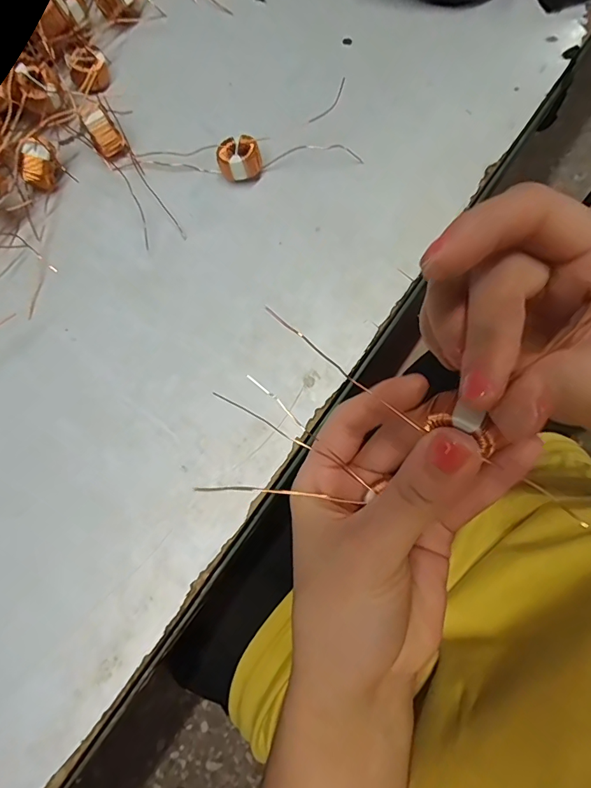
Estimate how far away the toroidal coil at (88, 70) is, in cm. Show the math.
Endpoints: (79, 47), (95, 94)
Real span ≈ 3.1 cm
Apparent span = √((95 - 79)² + (94 - 47)²) = 50 px
Focal length ≈ 440 px
Distance from the camera = focal length × real span / apparent span = 440 × 3.1 / 50 = 27.3 cm
